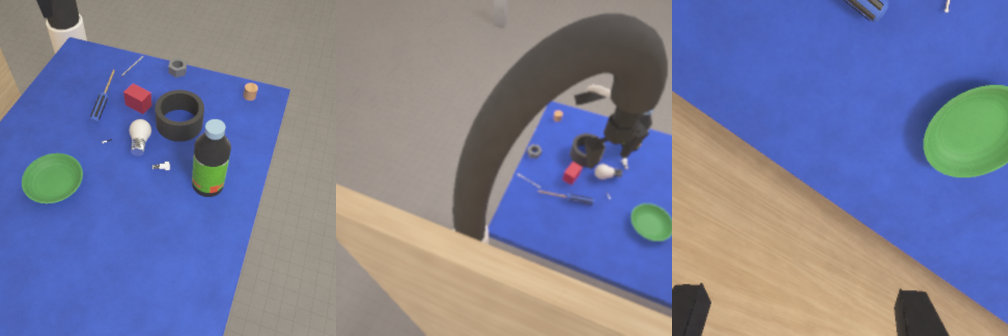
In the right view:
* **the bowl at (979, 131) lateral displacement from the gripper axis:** 0.160 metres right
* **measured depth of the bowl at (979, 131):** 0.360 metres
